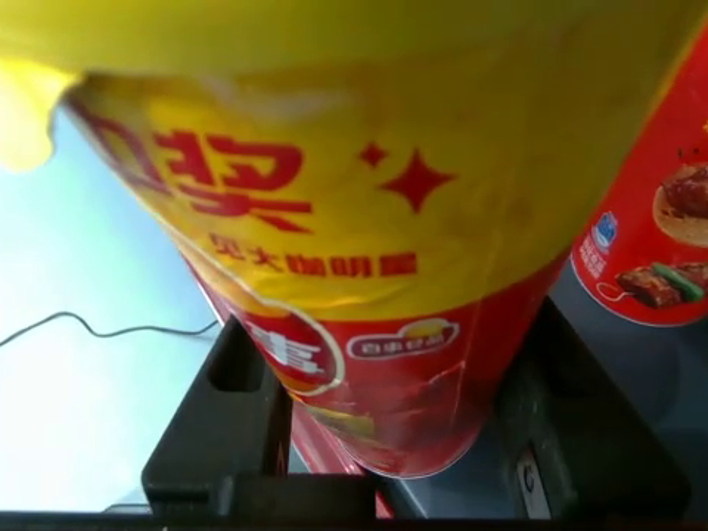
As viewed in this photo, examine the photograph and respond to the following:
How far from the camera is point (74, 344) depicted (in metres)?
1.225

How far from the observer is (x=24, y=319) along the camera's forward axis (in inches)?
49.33

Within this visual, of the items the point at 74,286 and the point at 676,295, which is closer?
the point at 676,295

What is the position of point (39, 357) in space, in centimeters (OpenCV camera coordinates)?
(-80.5, 23.6, 121.5)

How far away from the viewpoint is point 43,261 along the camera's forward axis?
1331 millimetres

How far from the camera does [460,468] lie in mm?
191

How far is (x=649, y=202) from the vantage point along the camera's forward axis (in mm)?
166

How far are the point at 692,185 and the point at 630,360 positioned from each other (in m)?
0.089

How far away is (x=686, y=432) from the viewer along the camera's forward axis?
0.629 ft

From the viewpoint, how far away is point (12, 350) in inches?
48.82

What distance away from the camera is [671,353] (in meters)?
0.208

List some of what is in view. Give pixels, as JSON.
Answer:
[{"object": "can wall", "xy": [363, 295]}]

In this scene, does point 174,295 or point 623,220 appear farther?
point 174,295

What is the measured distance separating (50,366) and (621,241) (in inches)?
53.69

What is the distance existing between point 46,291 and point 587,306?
1415 mm

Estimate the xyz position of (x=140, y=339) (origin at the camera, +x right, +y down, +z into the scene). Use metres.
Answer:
(-0.534, 0.187, 1.197)

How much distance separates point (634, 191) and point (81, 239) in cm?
147.6
